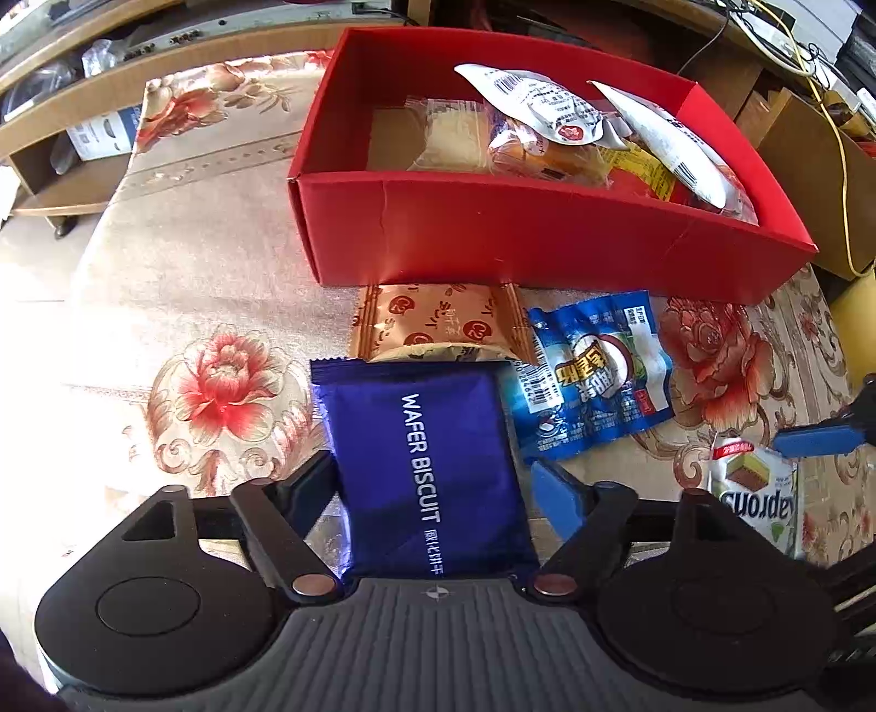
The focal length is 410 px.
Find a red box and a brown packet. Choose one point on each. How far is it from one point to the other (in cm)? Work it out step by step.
Red box: at (366, 226), depth ≈ 15.4 cm
Brown packet: at (424, 322), depth ≈ 16.9 cm
Gap across the image ≈ 4.4 cm
Depth gap = 16.9 − 15.4 = 1.5 cm
Straight-line distance = √(gap across the image² + depth gap²) = √(4.4² + 1.5²) = 4.6 cm
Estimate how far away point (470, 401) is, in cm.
15.6
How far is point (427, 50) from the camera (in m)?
0.223
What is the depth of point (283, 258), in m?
0.196
